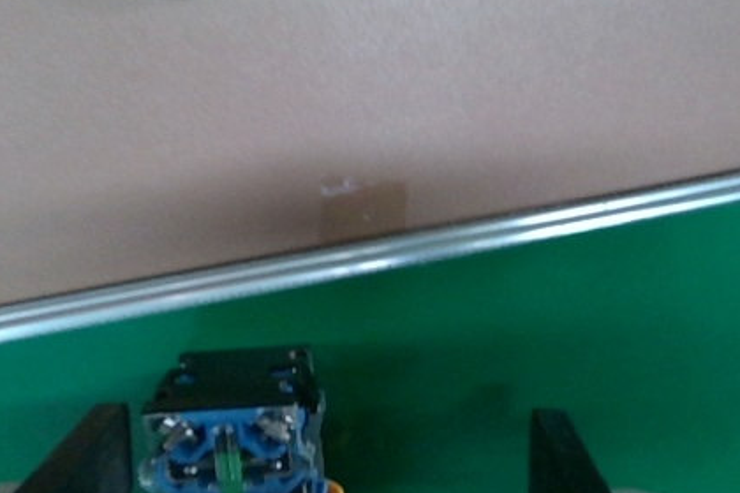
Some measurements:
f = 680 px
Question: How far left or right should I steer the arm to line up with the button at <236, 485>? (in metres) Roughly is fine.
Answer: left: 0.02 m

Question: Estimate the camera's range to the button at <236, 485>. (in metres) Roughly is fine.
Answer: 0.14 m

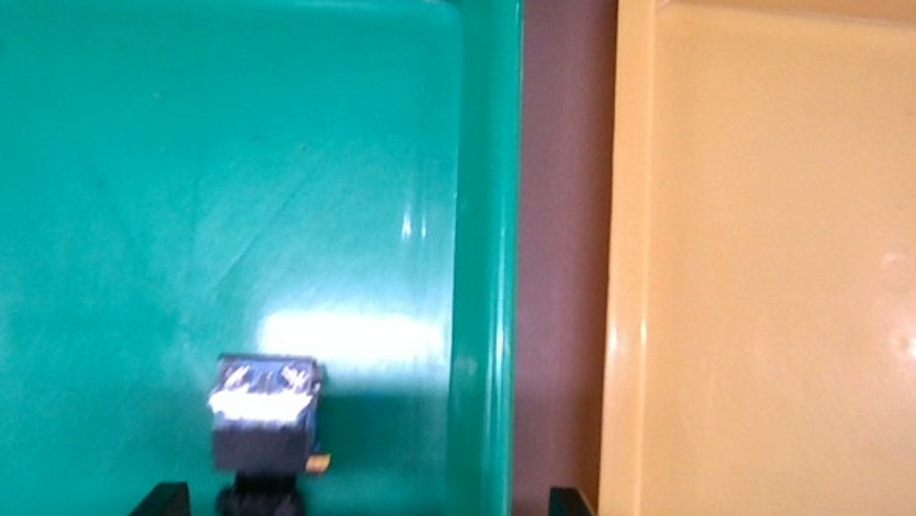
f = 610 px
Question: How far left or right should I steer the arm to line up with the matching green plastic tray at <98, 136>? (in metres) Roughly is fine.
Answer: left: 0.12 m

Question: Estimate the camera's range to the matching green plastic tray at <98, 136>. (in metres) Roughly is fine.
Answer: 0.25 m

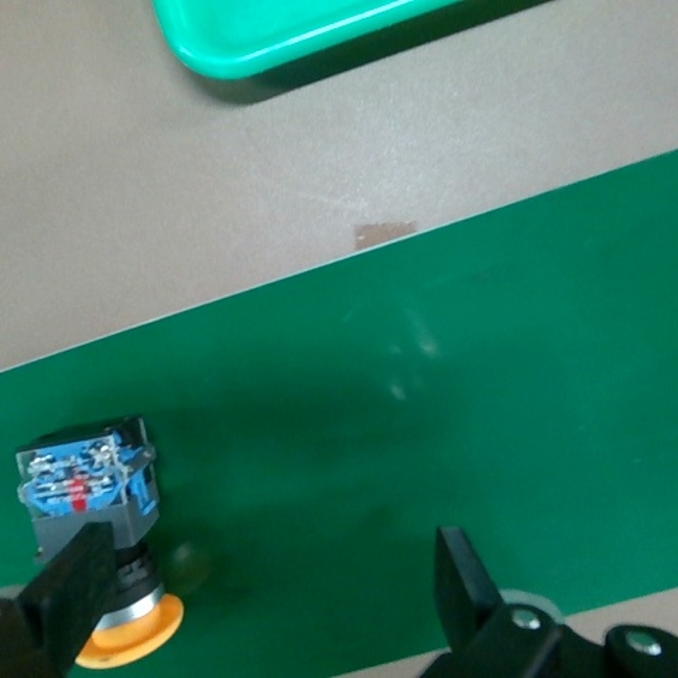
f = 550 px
Question: How far left or right should I steer the arm to line up with the yellow button at <132, 636>? (in metres) Roughly is fine.
Answer: left: 0.05 m

Question: Estimate the camera's range to the yellow button at <132, 636>. (in metres) Roughly is fine.
Answer: 0.17 m

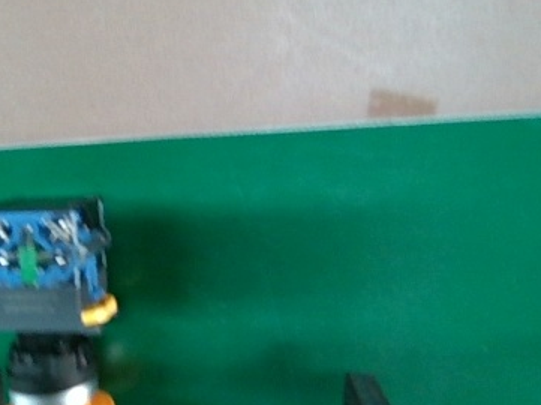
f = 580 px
Question: How far left or right should I steer the arm to line up with the yellow button at <50, 332>? (in metres) Roughly is fine.
Answer: left: 0.04 m

Question: Estimate the camera's range to the yellow button at <50, 332>. (in metres) Roughly is fine.
Answer: 0.19 m

